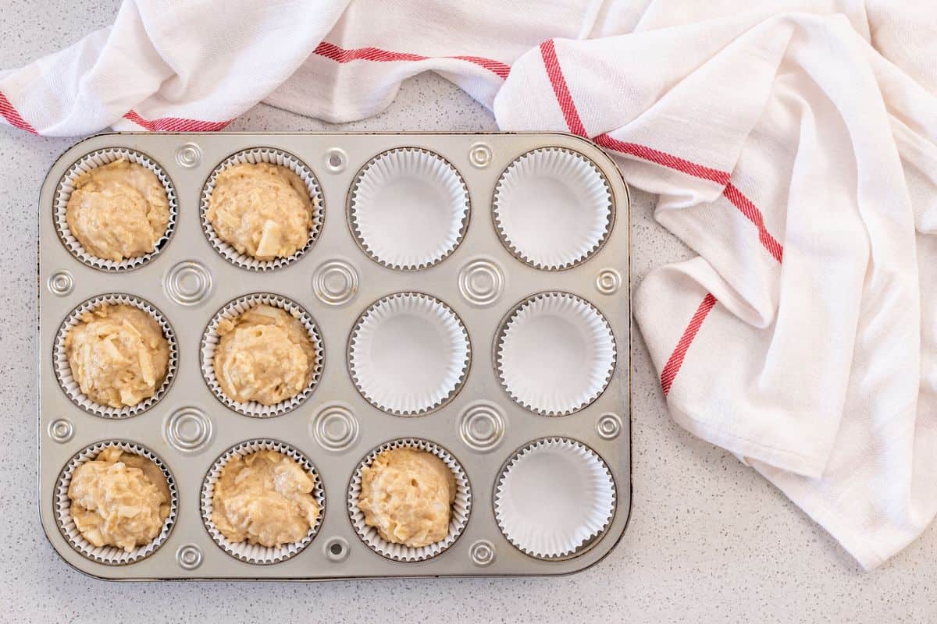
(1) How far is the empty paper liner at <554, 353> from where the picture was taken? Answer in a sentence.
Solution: Along the camera's viewing axis, the empty paper liner at <554, 353> is 0.679 m out.
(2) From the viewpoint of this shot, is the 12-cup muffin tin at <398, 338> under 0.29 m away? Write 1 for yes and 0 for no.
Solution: 0
